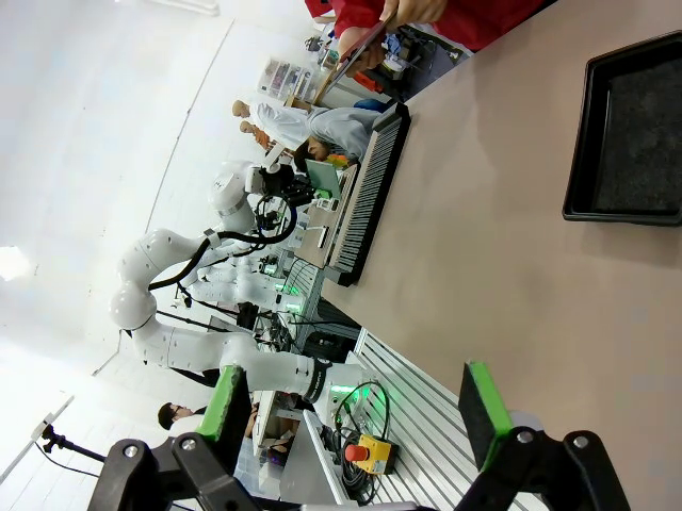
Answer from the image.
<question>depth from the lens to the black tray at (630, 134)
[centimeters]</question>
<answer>27.1 centimeters</answer>
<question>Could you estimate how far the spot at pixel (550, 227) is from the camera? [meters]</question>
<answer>0.370 meters</answer>
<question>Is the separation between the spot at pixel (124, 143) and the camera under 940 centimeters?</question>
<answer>yes</answer>
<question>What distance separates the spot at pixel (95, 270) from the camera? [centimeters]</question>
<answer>441.4 centimeters</answer>
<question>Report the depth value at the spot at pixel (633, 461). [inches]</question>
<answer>7.6 inches</answer>
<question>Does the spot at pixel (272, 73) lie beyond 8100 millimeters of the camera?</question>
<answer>no</answer>
